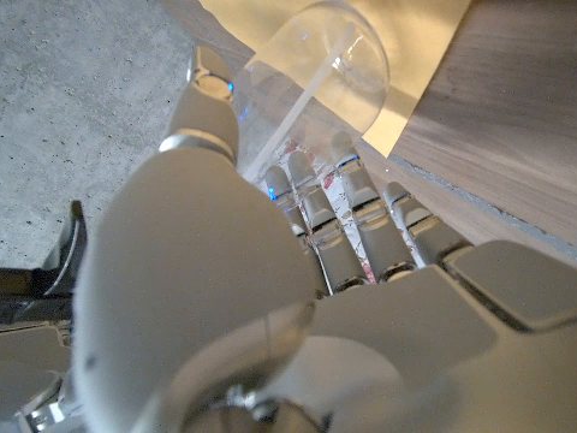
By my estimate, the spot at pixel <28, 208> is 685 mm from the camera.
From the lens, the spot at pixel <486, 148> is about 160 mm away.
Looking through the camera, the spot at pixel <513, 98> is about 117 mm away.
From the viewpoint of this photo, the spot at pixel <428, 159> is 232 mm away.
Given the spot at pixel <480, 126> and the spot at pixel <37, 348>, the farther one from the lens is the spot at pixel <37, 348>.
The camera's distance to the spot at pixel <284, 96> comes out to 122 mm.
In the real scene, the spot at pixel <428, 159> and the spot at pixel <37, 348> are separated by 321 mm, point to point.
